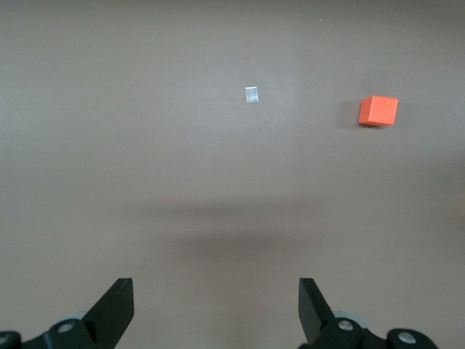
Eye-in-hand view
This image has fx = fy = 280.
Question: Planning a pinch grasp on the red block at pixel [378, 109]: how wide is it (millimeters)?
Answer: Something like 64 mm.

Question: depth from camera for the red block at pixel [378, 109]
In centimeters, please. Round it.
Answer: About 52 cm from the camera.

